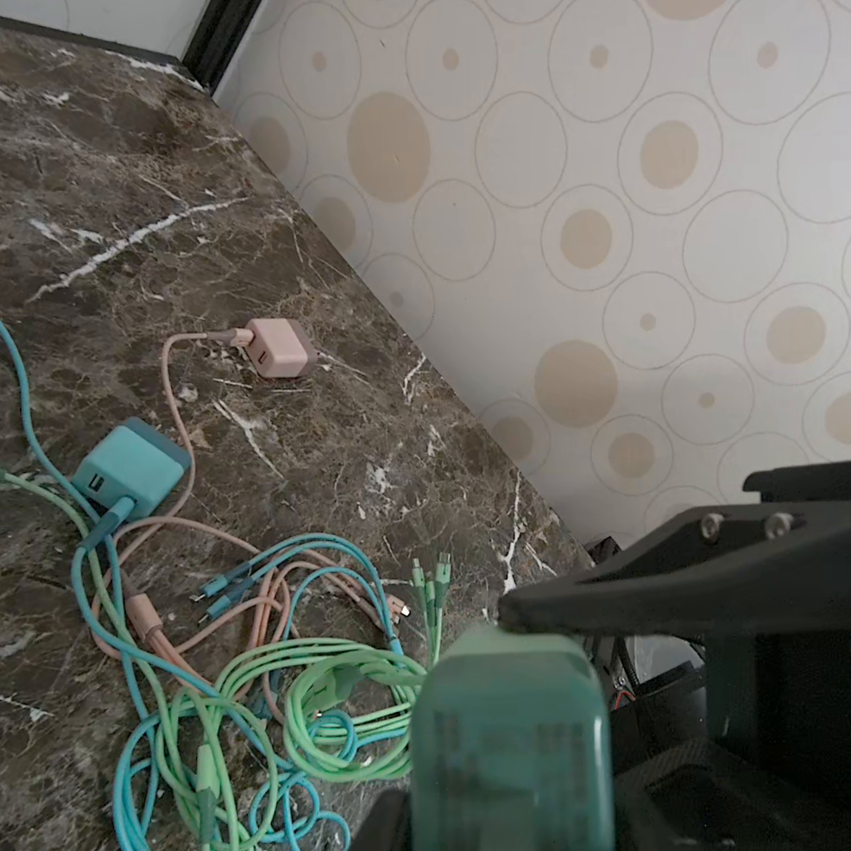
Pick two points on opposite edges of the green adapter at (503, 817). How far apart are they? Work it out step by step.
Actual size: about 2.6 cm
Endpoints: (412, 822), (611, 813)
Size in the image = sqrt((611 - 412)^2 + (822 - 813)^2) = 199 px
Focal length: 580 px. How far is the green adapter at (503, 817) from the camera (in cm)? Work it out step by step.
Depth = focal length * actual size / size in the image = 580 * 2.6 / 199 = 7.6 cm
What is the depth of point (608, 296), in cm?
66.9
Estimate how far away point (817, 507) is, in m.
0.119
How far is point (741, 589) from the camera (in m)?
0.107
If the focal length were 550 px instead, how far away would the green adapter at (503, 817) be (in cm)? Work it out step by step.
Depth = focal length * actual size / size in the image = 550 * 2.6 / 199 = 7.2 cm
